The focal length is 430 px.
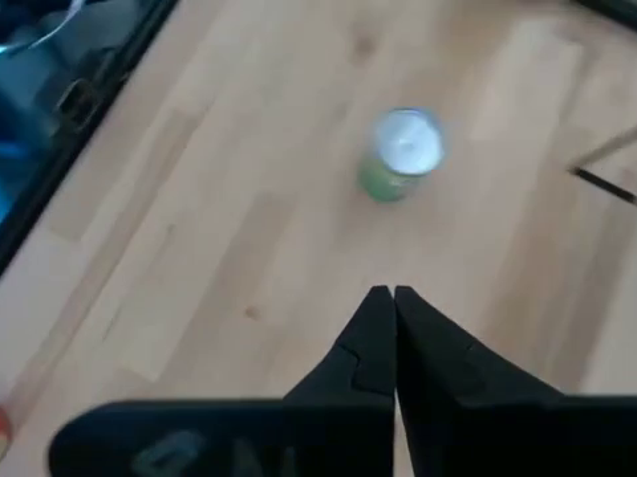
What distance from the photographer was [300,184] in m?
0.483

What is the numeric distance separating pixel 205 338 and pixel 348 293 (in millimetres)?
156

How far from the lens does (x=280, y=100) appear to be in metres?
0.500

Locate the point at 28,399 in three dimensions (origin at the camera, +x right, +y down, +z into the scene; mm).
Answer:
(-281, 157, 431)

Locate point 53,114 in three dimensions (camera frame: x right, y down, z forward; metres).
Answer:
(-0.259, -0.122, 0.433)

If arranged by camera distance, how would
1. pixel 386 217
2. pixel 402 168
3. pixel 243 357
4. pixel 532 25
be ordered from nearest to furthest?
pixel 402 168
pixel 243 357
pixel 386 217
pixel 532 25

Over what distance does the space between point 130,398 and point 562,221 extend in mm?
509

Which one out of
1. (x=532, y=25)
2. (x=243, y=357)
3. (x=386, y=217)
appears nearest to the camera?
(x=243, y=357)

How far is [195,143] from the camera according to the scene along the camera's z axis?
1.595 feet

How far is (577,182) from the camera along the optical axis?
1.638ft

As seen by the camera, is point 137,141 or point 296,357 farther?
point 137,141

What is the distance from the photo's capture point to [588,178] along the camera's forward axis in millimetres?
500

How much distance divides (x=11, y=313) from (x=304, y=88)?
390 mm

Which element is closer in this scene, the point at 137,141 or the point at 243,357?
the point at 243,357

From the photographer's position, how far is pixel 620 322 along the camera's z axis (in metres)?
0.322

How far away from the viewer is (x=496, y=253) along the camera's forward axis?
479 mm

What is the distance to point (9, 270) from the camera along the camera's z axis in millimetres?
453

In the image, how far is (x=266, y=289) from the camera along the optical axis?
1.509 ft

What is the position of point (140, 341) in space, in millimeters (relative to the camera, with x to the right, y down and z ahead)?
(-180, 104, 445)

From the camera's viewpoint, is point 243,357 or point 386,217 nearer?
point 243,357

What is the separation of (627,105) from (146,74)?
23.26 inches

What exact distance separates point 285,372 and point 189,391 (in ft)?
0.321

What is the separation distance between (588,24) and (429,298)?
427mm
